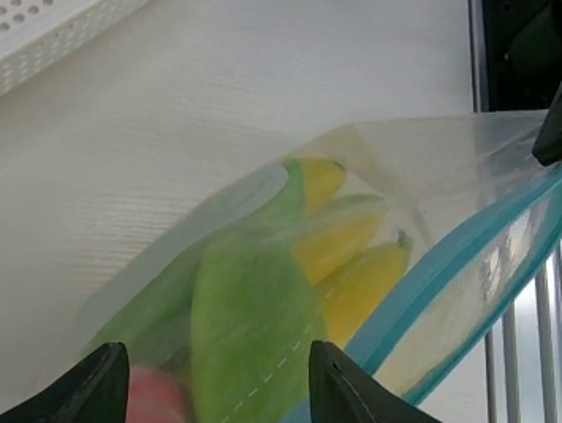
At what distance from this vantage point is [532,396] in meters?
0.448

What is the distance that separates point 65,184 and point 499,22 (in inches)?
14.55

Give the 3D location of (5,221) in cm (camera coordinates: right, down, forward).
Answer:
(-17.0, 0.5, 36.6)

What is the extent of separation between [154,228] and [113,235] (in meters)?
0.027

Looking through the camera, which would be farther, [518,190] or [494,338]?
[494,338]

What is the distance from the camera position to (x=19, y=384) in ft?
1.112

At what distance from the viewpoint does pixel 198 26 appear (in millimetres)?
455

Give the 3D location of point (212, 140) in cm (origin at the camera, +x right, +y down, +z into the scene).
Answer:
(-4.7, -4.8, 43.0)

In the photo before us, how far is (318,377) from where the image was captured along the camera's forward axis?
0.136m

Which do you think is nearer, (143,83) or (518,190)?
(518,190)

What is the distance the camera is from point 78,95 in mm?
408

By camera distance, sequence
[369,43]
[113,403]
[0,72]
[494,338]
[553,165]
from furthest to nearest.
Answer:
1. [369,43]
2. [494,338]
3. [0,72]
4. [553,165]
5. [113,403]

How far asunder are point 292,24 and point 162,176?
0.161 meters

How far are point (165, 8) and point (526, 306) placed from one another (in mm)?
339

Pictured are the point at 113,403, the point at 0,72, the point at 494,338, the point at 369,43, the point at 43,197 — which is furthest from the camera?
the point at 369,43

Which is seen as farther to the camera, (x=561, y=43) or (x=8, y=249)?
(x=561, y=43)

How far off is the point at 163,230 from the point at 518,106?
0.984ft

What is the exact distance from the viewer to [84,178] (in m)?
0.392

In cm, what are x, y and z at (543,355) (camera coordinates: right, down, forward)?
(19.0, 10.6, 46.2)

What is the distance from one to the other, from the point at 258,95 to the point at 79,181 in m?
0.143

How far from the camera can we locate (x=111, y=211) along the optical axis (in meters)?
0.390

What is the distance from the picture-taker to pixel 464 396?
431mm

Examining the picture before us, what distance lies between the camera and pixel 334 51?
48.6 centimetres
